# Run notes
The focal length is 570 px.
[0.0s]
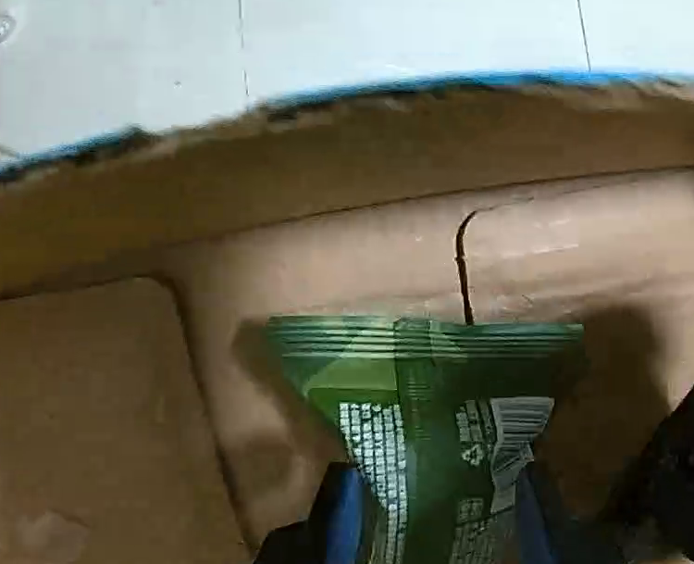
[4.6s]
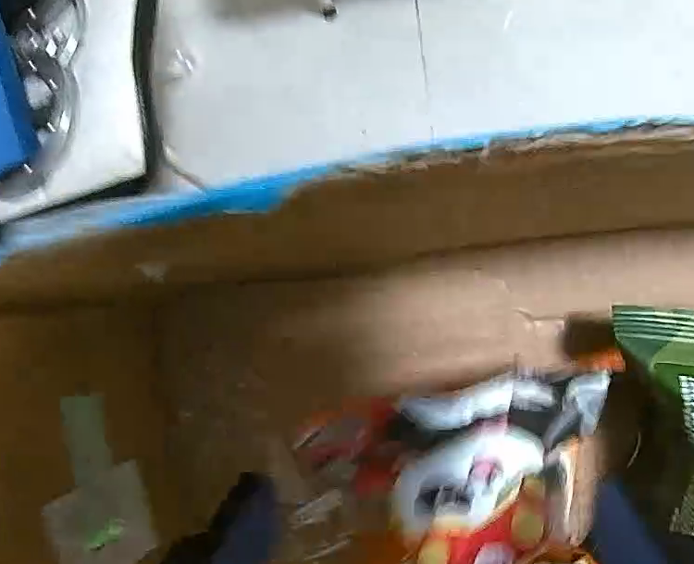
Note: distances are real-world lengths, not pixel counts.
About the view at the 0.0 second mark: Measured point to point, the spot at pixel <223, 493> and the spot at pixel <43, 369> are 7.0 centimetres apart.
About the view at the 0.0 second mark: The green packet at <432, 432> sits 12.7 centimetres from the camera.
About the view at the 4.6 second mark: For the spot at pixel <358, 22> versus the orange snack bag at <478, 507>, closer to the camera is the orange snack bag at <478, 507>.
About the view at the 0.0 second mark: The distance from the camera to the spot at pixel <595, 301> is 17.4 centimetres.
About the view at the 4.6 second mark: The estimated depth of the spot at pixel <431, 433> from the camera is 13.1 centimetres.
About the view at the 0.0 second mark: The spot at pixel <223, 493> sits 17.2 centimetres from the camera.
